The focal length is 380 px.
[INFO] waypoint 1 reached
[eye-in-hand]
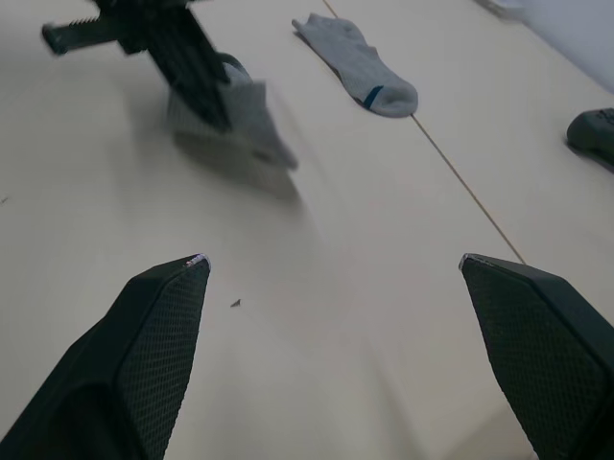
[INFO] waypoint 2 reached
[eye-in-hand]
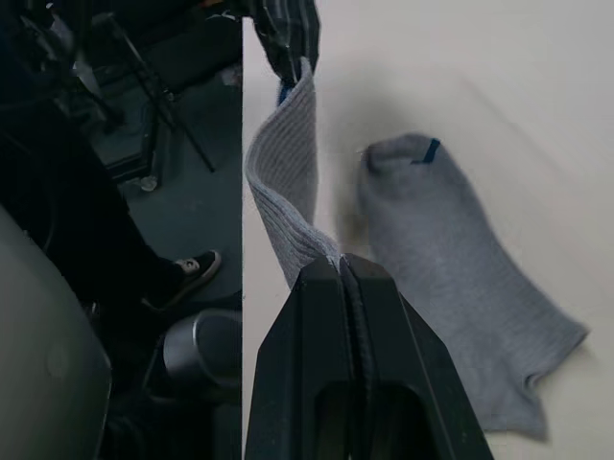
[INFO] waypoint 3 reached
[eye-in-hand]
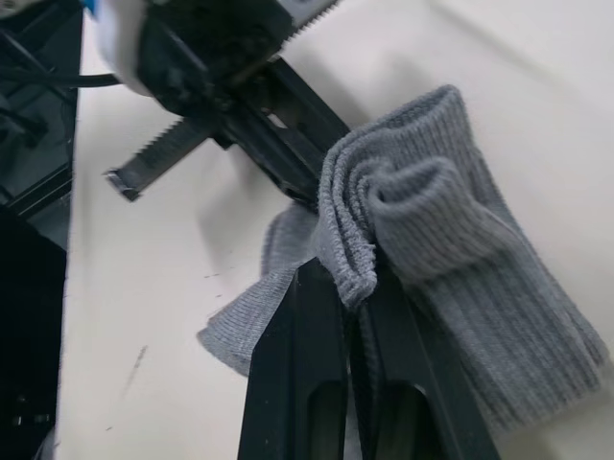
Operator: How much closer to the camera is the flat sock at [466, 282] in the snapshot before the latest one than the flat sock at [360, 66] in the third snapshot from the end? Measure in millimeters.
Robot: 224 millimeters
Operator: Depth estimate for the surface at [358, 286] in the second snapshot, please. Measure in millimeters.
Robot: 73 millimeters
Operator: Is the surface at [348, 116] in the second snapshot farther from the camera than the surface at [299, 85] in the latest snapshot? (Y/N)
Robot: Y
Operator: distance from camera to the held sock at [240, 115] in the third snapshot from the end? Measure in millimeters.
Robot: 251 millimeters
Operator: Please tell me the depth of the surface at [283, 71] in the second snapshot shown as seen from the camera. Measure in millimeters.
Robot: 186 millimeters
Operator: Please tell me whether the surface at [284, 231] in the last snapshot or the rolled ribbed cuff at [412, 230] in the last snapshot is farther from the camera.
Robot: the surface at [284, 231] in the last snapshot
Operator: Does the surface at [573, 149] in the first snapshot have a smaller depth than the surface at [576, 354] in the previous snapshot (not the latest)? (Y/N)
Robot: N
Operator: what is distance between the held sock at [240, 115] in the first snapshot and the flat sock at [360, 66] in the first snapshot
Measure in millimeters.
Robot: 247 millimeters
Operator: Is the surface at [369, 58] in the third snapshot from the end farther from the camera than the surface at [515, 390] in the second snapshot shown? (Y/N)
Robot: Y
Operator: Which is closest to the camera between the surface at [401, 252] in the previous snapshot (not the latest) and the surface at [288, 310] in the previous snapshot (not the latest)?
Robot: the surface at [288, 310] in the previous snapshot (not the latest)
